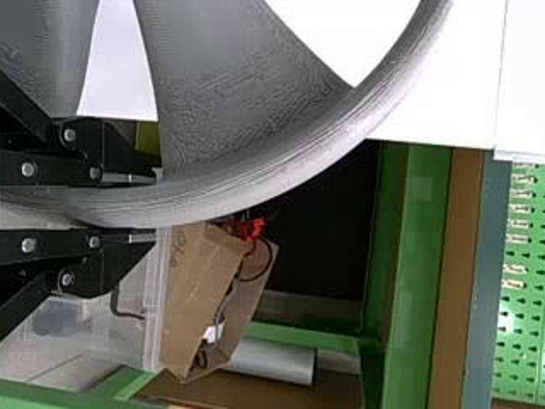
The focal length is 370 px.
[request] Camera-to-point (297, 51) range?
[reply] 13.9 cm
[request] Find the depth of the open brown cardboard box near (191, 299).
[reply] 74.5 cm
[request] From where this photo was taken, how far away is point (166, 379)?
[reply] 115.1 cm
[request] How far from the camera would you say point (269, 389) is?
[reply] 113.0 cm
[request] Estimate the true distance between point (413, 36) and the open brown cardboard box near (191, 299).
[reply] 70.1 cm
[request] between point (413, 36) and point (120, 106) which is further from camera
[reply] point (120, 106)
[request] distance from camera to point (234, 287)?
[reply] 87.9 cm
